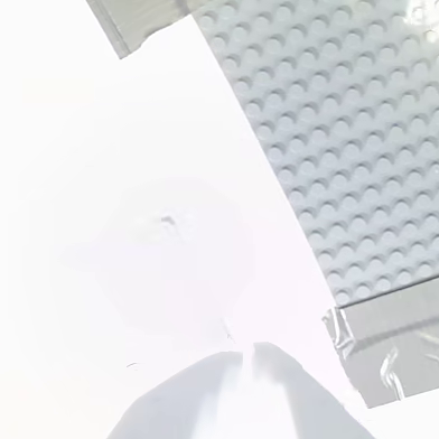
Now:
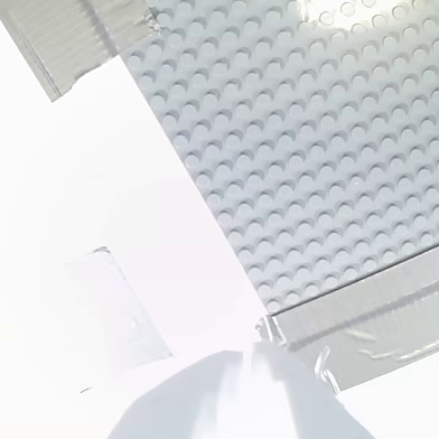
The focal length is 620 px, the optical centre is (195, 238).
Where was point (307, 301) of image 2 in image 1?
[377, 296]
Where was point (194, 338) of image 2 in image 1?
[256, 324]
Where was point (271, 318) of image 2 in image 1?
[339, 311]
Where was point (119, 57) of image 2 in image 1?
[191, 17]
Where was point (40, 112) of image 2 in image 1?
[109, 70]
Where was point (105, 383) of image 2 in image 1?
[159, 363]
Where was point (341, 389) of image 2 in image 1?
[405, 395]
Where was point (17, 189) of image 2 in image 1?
[81, 150]
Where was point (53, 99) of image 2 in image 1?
[121, 55]
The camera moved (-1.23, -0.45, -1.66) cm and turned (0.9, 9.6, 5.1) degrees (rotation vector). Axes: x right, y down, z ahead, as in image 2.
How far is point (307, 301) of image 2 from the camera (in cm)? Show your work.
Same point in image 1: (377, 296)
Lens distortion: too large to triangulate
Depth by eye ~ 23.4 cm
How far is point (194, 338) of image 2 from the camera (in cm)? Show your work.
Same point in image 1: (256, 324)
Lens distortion: small
Without the rotation = (256, 324) rotated by (-0.9, -9.6, -5.1) degrees = (160, 333)
Disparity in x = 160 - 194 = -34 px
Pixels from centre = 160 - 195 = -35 px
Depth = (focal length * move right - pixels from centre * move ahead) / disparity = (620 * (-1.23) - (-35) * (-1.66)) / (-34) = (-762.6 - 58.1) / (-34) = -820.7 / (-34) = 24.1 cm
